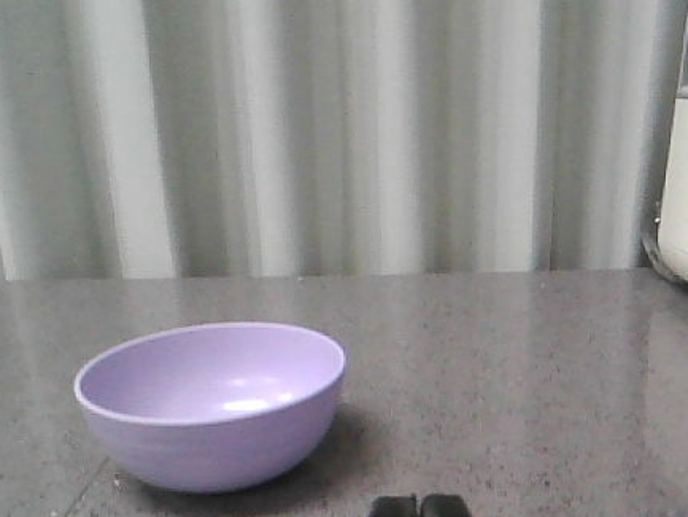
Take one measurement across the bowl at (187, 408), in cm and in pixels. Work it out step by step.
Actual span ≈ 11.5 cm
Opposite edges: (83, 408), (336, 408)
Span in the image = 336 − 83 = 253 px
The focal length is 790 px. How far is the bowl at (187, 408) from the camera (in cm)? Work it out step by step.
Distance = focal length × actual span ÷ span in the image = 790 × 11.5 ÷ 253 = 35.9 cm
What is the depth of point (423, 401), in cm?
50.0
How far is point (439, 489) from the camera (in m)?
0.399
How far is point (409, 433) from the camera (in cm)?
45.7
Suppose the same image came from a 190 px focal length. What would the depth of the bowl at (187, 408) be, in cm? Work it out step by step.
Distance = focal length × actual span ÷ span in the image = 190 × 11.5 ÷ 253 = 8.6 cm
